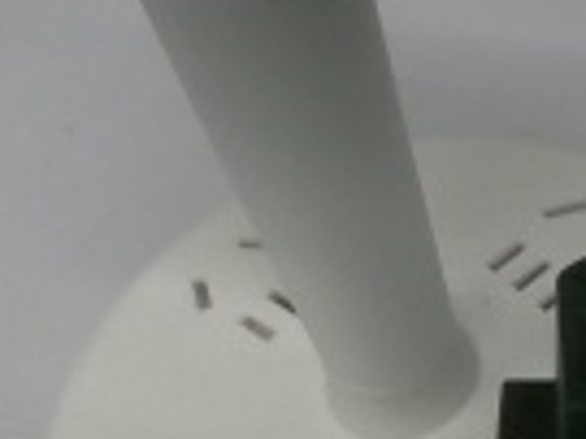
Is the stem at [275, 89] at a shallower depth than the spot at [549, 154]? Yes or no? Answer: Yes
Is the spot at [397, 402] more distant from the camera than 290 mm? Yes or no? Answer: No
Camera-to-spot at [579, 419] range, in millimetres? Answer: Close to 75 mm.
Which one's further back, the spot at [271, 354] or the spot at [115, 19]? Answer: The spot at [115, 19] is deeper.
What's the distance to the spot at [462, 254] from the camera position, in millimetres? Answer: Around 162 mm.
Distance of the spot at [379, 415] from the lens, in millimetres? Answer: It's about 140 mm away.
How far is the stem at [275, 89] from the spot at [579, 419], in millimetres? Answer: roughly 48 mm
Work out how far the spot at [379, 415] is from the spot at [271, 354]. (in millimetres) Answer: Roughly 26 mm.
